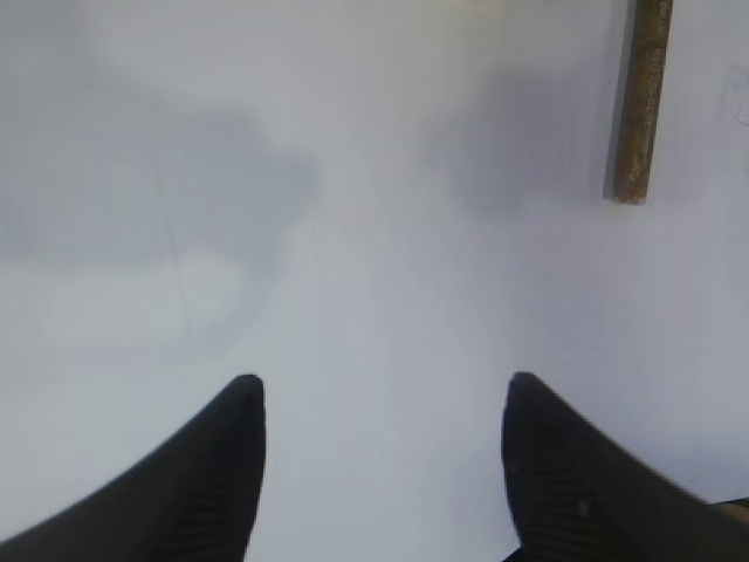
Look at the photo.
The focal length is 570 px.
<question>Would lining up on the gold glue mean heading right? (yes/no)</question>
<answer>yes</answer>
<question>How far away along the pointing direction is the gold glue from the gripper fingertips in centimeters? Digits only.</question>
<answer>16.7</answer>
<question>Hand frame: the gold glue's up/down offset from the tool axis in centimeters?</question>
<answer>4.9 up</answer>
